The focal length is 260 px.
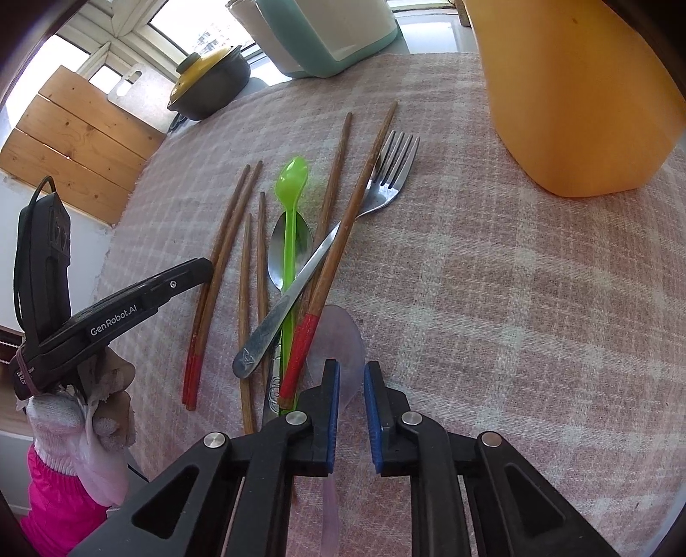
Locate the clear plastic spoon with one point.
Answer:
(341, 343)

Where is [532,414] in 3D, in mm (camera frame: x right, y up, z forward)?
(85, -53, 90)

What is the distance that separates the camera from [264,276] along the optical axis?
0.172 m

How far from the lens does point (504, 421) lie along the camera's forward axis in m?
0.095

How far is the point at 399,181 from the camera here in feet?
0.478

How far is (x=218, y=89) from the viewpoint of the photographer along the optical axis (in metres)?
0.291

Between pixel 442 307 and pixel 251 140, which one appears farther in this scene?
pixel 251 140

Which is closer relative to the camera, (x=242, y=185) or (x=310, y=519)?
(x=310, y=519)

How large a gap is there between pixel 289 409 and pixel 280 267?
0.276 ft

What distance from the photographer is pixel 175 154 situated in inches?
13.96

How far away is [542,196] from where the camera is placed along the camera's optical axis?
0.355 ft

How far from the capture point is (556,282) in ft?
0.321

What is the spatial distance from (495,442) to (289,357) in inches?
4.13

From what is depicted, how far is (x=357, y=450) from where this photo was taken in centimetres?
11.9

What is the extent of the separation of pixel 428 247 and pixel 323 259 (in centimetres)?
5.8

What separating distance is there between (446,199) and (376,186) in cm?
4.3

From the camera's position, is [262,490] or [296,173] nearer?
[262,490]

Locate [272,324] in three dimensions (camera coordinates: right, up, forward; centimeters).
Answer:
(-4.1, -1.5, 14.5)
